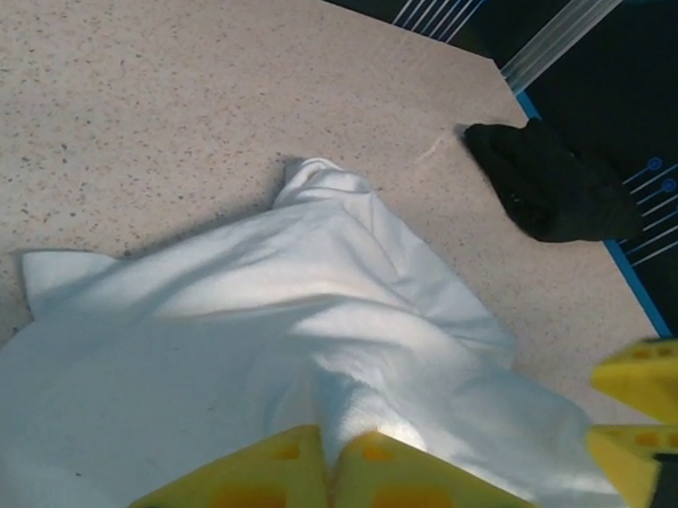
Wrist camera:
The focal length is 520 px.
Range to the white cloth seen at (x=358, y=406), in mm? 86 mm
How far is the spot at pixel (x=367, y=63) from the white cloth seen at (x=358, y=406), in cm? 58.3 cm
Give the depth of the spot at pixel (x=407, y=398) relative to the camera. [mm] 312 mm
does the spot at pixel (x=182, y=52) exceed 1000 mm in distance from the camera no
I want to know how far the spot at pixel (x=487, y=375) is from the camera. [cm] 36.4 cm
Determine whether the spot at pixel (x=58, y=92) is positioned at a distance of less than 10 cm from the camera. no
